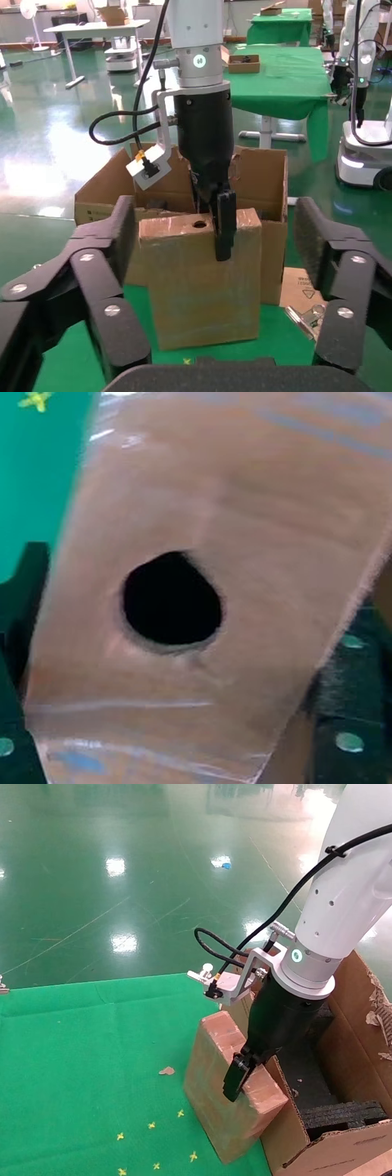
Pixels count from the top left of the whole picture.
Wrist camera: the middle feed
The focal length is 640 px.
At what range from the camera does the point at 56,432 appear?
1.194 feet

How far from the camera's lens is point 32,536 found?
40.1 cm

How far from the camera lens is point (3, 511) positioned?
0.394m

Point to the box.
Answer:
(279, 408)

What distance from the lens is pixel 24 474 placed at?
37.9 centimetres

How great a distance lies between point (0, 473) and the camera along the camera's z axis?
1.247ft

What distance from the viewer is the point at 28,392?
1.153 ft
